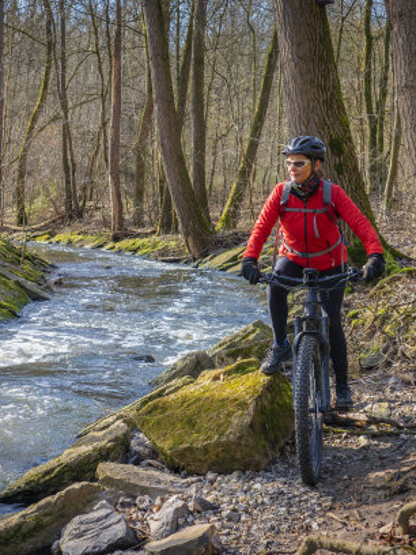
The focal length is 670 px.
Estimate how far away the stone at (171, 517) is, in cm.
375.6
